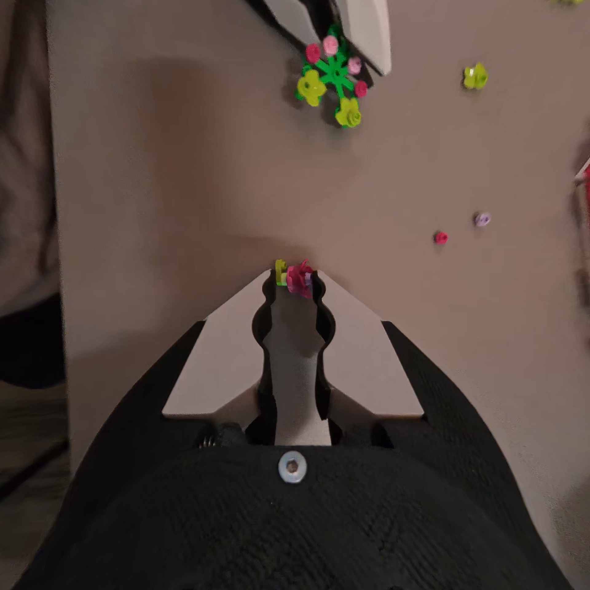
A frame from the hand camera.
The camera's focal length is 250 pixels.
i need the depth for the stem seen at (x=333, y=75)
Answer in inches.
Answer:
5.2 in.
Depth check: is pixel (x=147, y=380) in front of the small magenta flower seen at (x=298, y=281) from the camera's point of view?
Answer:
Yes.
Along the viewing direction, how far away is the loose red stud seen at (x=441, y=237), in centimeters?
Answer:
15.5 cm.
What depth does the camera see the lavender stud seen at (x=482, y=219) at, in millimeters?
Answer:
158 mm.
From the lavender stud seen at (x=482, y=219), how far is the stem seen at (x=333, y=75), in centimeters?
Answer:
12.4 cm.
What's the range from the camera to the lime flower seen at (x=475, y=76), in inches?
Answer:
6.1 in.
